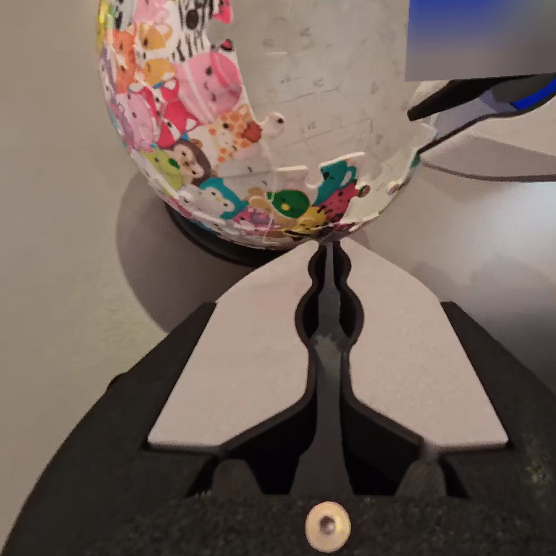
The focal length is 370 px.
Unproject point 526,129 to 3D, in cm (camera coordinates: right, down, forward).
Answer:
(7.4, -4.4, 9.8)

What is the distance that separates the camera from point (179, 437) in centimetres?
6.8

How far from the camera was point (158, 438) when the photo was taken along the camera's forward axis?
0.068m

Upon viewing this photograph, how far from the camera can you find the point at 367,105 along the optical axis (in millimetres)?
106

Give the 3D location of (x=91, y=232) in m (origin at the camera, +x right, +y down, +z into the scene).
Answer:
(-0.082, -0.021, 0.181)

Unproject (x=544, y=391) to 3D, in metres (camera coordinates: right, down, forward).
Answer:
(0.052, 0.022, 0.065)

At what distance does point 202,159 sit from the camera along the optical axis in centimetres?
11.0

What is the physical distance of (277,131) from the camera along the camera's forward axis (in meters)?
0.102

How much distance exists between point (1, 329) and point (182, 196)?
0.293ft

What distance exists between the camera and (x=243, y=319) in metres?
0.092

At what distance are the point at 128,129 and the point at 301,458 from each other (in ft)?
0.454

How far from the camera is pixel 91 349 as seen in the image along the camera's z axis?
159 mm

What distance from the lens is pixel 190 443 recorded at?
0.219 ft

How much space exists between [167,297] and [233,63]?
0.357 ft

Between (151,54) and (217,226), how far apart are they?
5.4 centimetres

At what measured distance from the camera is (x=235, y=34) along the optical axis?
0.302 ft
